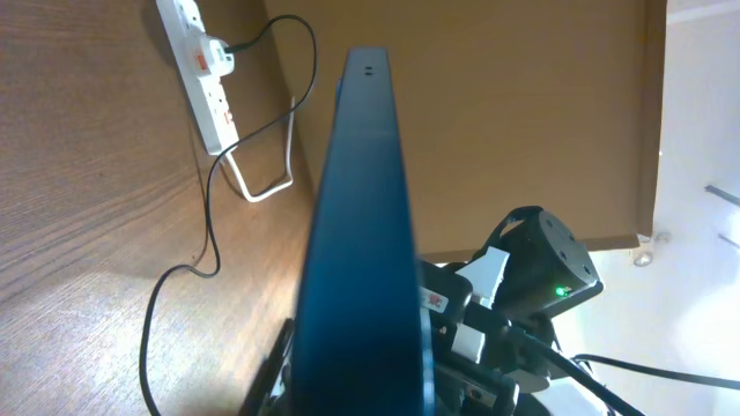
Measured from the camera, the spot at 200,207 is 19.5 inches away.
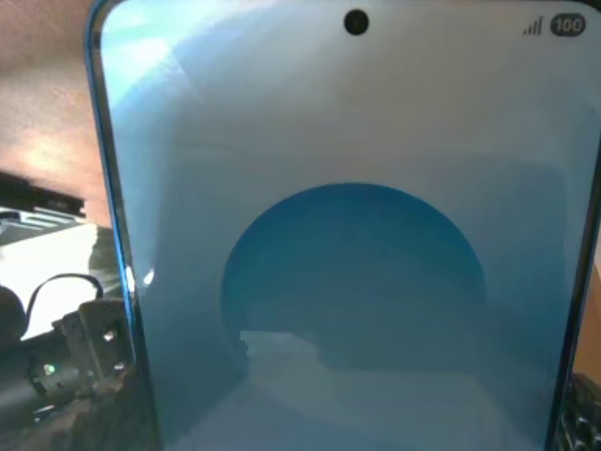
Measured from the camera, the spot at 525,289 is 3.1 inches away.
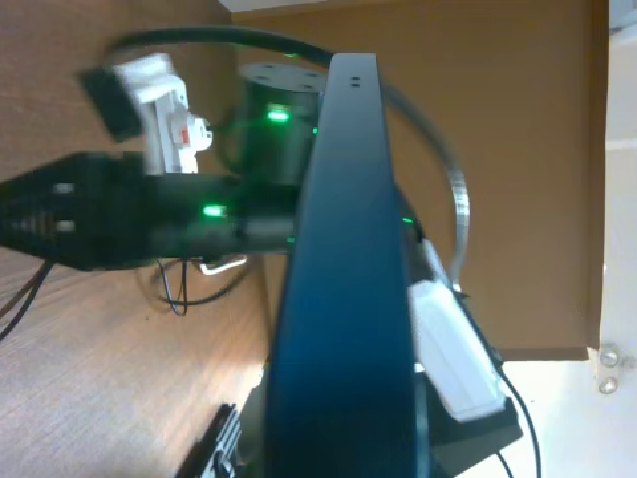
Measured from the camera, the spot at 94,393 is 18.1 inches away.
